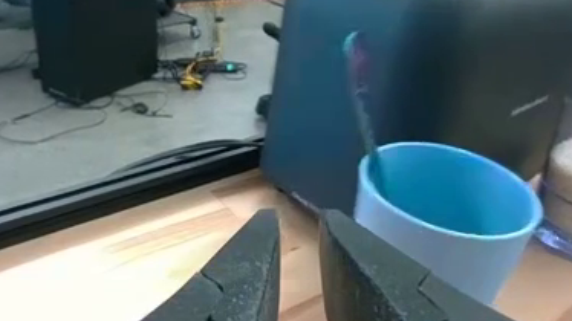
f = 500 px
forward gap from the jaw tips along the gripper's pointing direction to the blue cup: 13.2 centimeters
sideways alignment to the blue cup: right: 9.5 centimeters
